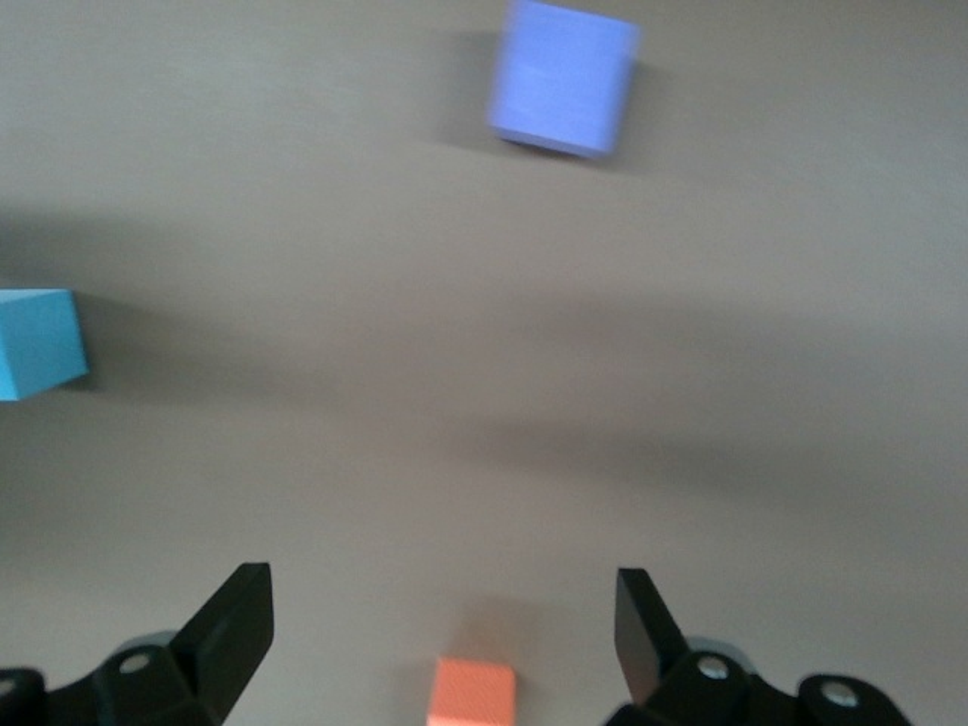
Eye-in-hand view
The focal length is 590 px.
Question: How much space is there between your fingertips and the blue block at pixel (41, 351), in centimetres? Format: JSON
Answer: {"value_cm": 35.4}

